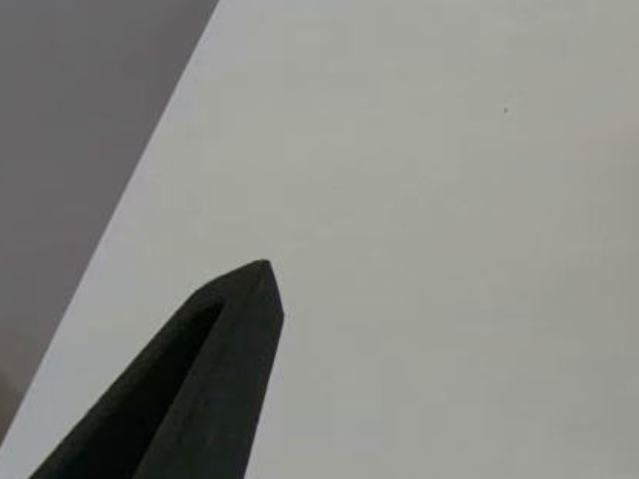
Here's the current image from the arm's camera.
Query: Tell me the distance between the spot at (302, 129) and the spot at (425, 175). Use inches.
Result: Approx. 3.3 inches.
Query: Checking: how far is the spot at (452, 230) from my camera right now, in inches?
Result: Approx. 17.7 inches.
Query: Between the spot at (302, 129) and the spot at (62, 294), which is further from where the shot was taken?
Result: The spot at (62, 294).
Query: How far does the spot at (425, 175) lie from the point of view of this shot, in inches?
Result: Approx. 19.1 inches.
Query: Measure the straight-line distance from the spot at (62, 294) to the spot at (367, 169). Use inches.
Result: Approx. 19.0 inches.
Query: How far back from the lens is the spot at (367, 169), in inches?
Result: Approx. 19.7 inches.
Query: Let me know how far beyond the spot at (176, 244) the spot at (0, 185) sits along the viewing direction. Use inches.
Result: Approx. 14.2 inches.
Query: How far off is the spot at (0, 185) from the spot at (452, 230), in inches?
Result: Approx. 19.5 inches.
